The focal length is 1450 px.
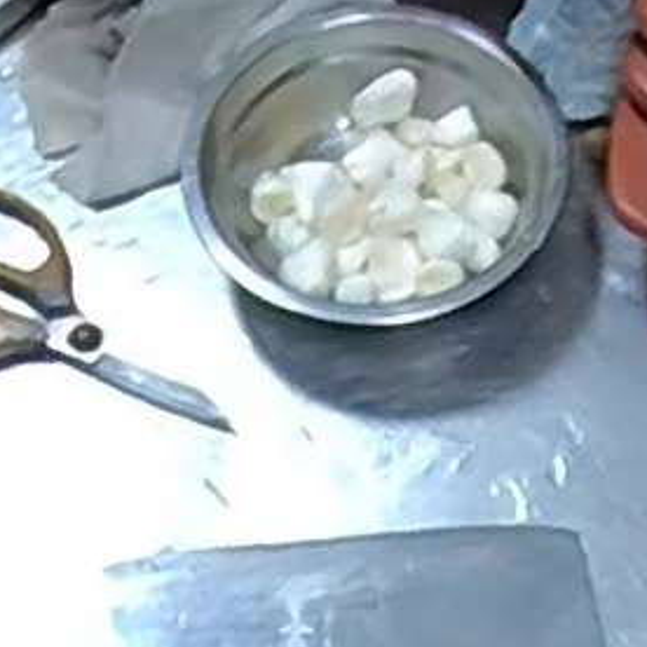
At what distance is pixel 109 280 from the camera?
72.4 cm

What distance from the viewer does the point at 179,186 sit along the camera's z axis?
716 millimetres

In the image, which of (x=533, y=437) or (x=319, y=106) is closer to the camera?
(x=533, y=437)

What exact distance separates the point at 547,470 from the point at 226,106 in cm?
23.2

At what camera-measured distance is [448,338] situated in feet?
2.246

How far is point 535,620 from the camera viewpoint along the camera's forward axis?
0.607 m

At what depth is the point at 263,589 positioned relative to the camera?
2.003ft

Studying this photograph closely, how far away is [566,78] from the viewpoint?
71.7cm

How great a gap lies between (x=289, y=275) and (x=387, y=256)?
1.91 inches

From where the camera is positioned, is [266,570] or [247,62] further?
[247,62]

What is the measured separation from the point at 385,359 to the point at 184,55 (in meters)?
0.190

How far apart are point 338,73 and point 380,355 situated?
0.141 metres

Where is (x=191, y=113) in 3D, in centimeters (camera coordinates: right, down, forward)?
(-6.4, -10.1, 70.2)

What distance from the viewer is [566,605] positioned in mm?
610

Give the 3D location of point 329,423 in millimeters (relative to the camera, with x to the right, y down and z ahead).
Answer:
(3, 46, 675)

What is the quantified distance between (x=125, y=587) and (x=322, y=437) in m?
0.117

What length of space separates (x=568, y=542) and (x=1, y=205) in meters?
0.328

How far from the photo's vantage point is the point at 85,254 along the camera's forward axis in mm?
729

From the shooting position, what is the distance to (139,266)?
0.721 metres

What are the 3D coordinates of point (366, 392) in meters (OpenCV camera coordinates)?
(0.020, 0.032, 0.670)

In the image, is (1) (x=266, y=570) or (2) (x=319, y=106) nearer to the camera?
(1) (x=266, y=570)
